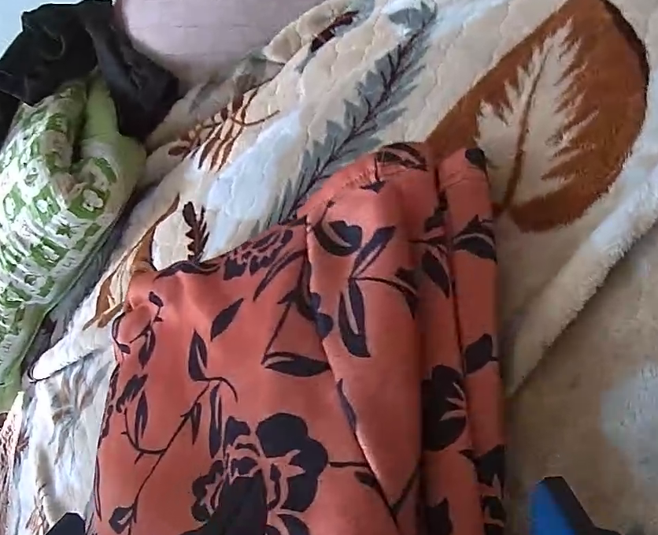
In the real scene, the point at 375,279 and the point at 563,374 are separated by 7.0 centimeters, point to point.
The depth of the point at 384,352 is 14.4 centimeters.
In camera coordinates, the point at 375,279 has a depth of 15.8 centimeters.
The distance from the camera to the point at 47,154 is 46.6 centimeters.
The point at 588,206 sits 16.6 centimeters from the camera.
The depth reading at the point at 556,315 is 14.8 centimeters.
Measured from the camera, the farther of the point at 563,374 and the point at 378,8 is the point at 378,8.
